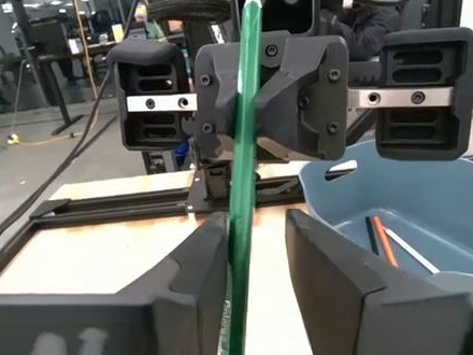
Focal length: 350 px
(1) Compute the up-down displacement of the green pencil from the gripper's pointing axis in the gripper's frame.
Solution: Up by 10 millimetres.
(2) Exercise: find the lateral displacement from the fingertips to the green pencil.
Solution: Left by 4 millimetres.
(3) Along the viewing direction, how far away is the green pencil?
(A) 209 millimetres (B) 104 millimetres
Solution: B
